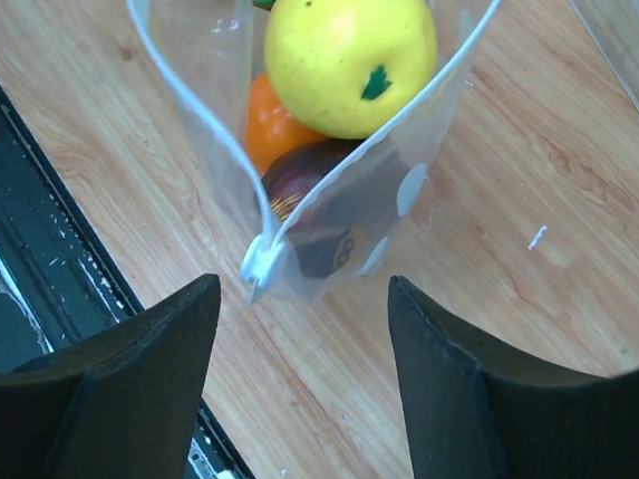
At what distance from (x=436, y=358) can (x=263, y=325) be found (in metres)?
0.274

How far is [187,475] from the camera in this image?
0.325 m

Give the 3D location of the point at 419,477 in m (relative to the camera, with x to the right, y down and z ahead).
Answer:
(0.024, 0.057, 0.105)

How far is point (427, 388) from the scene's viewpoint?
0.096 m

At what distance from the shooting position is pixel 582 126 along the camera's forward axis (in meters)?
0.387

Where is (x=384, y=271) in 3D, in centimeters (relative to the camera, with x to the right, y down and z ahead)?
(5.3, 2.7, 35.8)

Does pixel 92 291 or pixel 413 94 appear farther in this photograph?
pixel 92 291

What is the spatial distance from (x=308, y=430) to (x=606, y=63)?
426 millimetres

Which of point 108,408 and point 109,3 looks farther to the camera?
point 109,3

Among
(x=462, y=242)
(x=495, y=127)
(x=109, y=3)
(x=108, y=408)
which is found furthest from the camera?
(x=109, y=3)

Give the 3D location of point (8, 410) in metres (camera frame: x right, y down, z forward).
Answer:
(-0.035, 0.019, 0.049)

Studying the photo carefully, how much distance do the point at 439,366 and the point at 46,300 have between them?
372 mm

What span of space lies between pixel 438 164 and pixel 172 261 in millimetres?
245

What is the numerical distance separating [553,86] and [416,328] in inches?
15.29

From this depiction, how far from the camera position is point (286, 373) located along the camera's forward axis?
340 millimetres

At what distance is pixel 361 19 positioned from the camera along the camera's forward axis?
17.1 centimetres

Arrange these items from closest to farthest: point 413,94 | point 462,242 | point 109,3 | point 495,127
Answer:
point 413,94 → point 462,242 → point 495,127 → point 109,3

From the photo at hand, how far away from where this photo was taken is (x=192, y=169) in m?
0.387

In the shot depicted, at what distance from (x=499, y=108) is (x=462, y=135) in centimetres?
4.5

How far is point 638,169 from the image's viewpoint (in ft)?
1.229

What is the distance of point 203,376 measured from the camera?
0.423 ft

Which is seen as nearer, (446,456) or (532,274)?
(446,456)

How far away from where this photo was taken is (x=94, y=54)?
42.1cm
